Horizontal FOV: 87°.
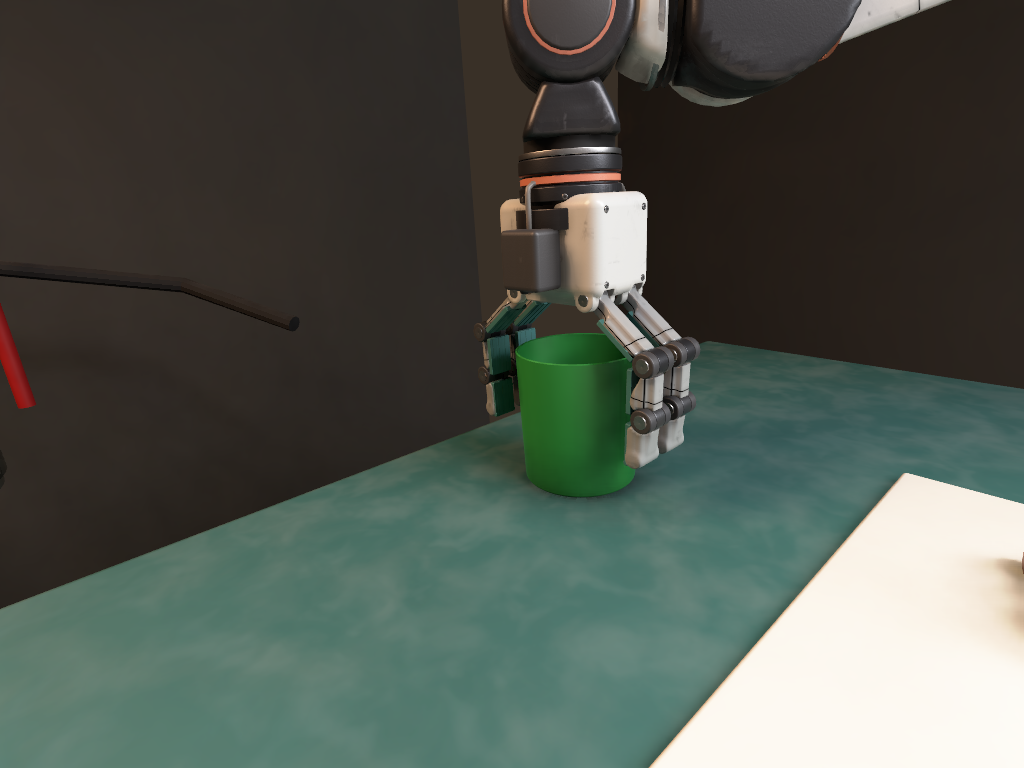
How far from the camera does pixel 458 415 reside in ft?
6.195

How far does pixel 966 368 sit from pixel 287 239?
2.021m

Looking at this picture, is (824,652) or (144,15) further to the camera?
(144,15)

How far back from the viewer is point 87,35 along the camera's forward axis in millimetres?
1071

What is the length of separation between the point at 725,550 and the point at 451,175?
1.592m

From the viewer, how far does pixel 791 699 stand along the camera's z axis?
207 millimetres

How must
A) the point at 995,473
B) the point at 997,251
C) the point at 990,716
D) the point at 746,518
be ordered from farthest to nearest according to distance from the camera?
the point at 997,251
the point at 995,473
the point at 746,518
the point at 990,716

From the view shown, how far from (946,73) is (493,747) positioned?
2079 millimetres

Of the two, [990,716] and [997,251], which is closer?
[990,716]

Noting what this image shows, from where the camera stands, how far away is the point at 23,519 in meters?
1.155

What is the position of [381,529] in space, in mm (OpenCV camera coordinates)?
(-83, 93, 344)

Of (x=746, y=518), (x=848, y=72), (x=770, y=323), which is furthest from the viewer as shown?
(x=770, y=323)

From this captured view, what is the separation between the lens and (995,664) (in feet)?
0.712

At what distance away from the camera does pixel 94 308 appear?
3.817 feet

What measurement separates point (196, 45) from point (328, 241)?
0.494 meters

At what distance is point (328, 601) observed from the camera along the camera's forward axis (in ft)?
0.928

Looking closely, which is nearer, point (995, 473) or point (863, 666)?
point (863, 666)

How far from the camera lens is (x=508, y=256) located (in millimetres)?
327

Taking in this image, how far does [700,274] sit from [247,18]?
1.757 metres

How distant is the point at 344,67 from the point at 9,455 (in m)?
1.179

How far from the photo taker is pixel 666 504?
0.353 meters

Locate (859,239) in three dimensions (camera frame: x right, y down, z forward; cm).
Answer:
(115.0, -47.8, 178.9)

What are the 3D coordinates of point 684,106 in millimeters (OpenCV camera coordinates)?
(676, -1087, 2119)
